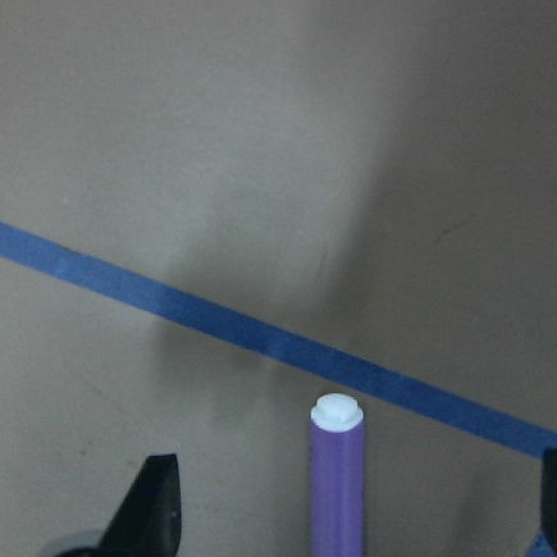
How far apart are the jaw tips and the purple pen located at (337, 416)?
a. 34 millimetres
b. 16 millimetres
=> b
